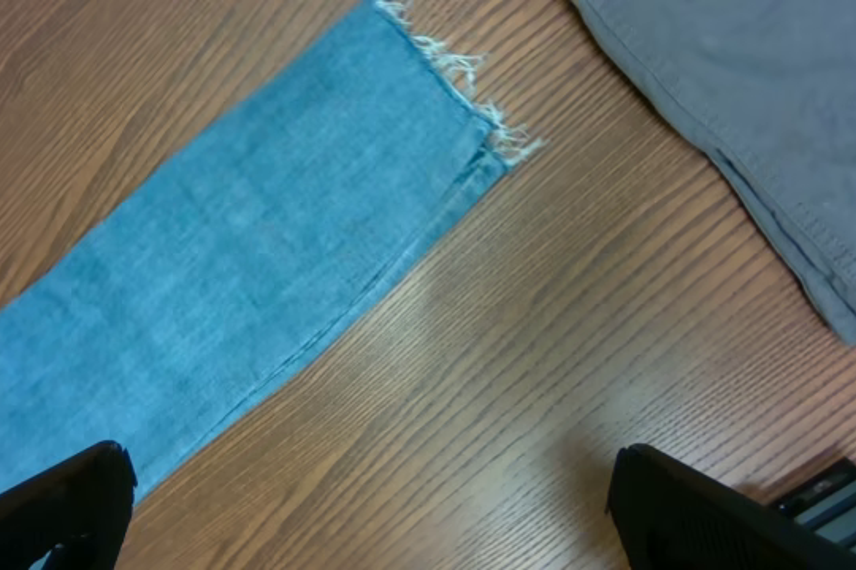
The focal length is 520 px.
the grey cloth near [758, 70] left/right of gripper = right
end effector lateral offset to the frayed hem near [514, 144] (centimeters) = right: 9.1
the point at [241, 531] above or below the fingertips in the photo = below
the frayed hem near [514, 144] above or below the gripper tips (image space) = above
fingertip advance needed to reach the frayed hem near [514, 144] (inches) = 10.6
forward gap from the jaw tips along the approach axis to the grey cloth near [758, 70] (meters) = 0.240
